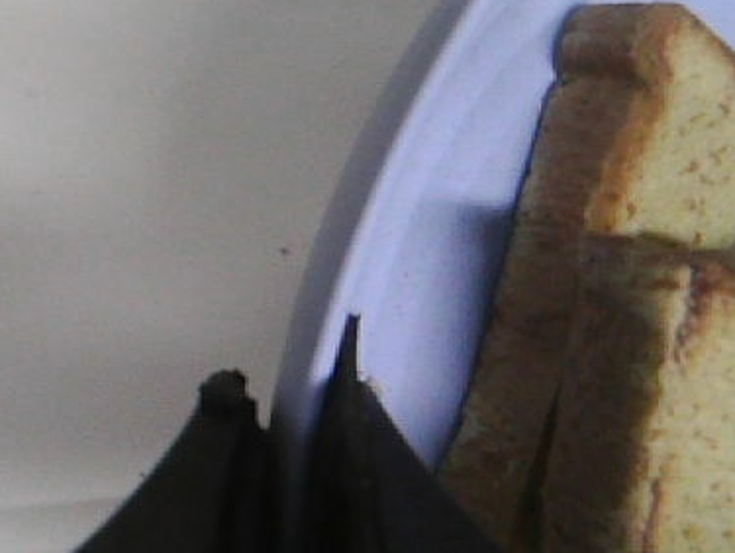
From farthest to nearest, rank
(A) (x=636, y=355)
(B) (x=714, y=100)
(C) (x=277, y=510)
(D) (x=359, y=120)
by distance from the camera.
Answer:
(D) (x=359, y=120) > (B) (x=714, y=100) > (A) (x=636, y=355) > (C) (x=277, y=510)

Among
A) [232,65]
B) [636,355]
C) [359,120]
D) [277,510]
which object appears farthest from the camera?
[359,120]

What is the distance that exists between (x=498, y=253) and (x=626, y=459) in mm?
41

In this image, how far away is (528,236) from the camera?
0.524 ft

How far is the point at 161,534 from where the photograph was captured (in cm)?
8.2

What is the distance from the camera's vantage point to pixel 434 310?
0.15 meters

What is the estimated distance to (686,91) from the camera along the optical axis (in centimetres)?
15.4

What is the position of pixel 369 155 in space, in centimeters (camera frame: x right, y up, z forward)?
(0.0, 1.4, 11.3)

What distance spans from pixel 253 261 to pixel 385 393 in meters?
0.12

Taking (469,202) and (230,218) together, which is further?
(230,218)

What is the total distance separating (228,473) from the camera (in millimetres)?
95

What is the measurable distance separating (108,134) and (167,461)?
156 millimetres

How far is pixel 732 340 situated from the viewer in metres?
0.14

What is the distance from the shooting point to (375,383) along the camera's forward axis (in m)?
0.14

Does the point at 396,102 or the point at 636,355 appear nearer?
the point at 396,102

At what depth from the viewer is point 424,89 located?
0.367 ft

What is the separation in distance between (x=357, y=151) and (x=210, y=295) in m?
0.14

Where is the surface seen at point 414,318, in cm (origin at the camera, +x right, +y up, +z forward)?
(0.7, -0.6, 15.0)

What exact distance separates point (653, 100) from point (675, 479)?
2.24 inches

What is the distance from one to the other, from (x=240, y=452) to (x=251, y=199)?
6.61 inches

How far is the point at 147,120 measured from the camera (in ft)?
0.80

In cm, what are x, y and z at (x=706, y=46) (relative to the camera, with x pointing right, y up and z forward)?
(5.3, 3.6, 15.4)

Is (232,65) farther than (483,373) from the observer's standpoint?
Yes
